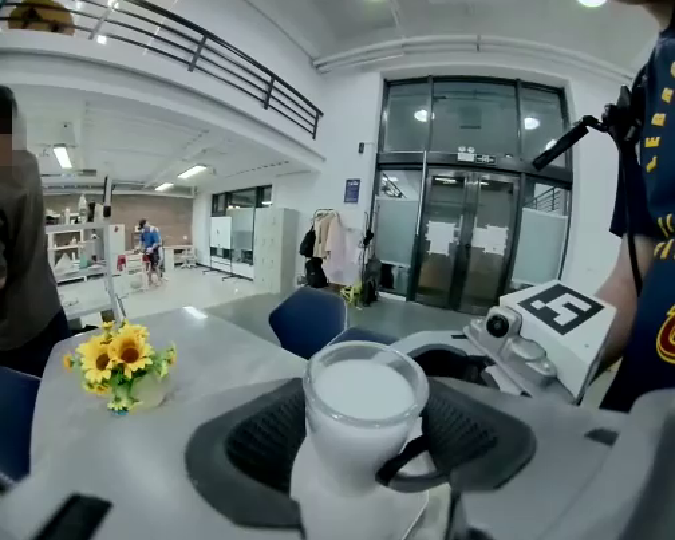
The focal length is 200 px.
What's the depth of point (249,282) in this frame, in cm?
469.4 centimetres
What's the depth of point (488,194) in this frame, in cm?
273.7 centimetres
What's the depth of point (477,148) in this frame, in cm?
270.7 centimetres
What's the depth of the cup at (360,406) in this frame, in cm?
7.3 centimetres
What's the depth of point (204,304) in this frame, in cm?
314.9 centimetres
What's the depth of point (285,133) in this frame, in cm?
294.3 centimetres
